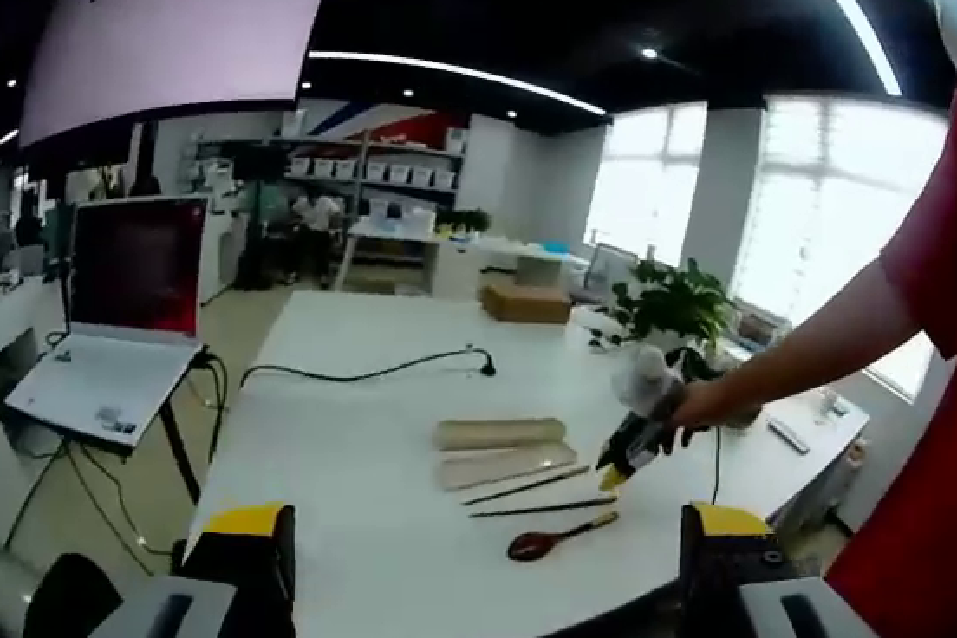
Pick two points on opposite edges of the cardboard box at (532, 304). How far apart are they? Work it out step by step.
True size ≈ 33.9 cm
Endpoints: (480, 300), (571, 308)
Apparent size = sqrt((571 - 480)^2 + (308 - 300)^2) = 91 px
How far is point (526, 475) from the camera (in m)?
0.546
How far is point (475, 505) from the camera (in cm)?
46.8
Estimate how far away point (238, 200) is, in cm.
345.4
